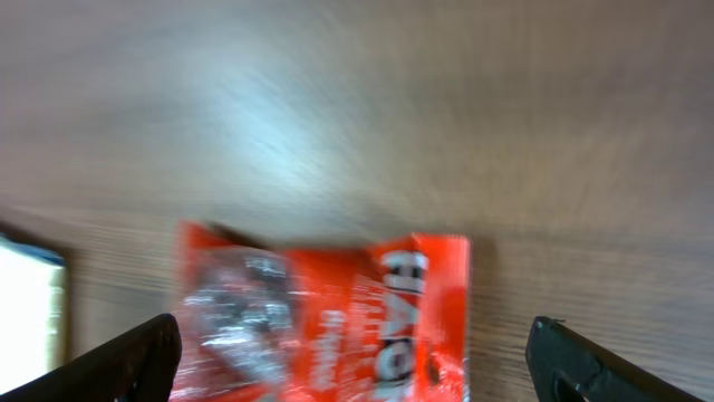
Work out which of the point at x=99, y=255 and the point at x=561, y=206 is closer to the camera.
The point at x=561, y=206.
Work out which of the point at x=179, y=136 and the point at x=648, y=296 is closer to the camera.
The point at x=648, y=296.
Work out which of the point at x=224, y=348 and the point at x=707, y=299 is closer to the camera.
The point at x=707, y=299.
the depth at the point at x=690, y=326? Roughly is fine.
13 centimeters.
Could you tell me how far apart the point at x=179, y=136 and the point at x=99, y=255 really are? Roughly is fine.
11 centimeters.
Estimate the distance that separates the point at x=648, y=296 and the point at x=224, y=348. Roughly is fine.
18 centimeters.
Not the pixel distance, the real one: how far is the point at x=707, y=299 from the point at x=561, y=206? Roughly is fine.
6 centimeters.
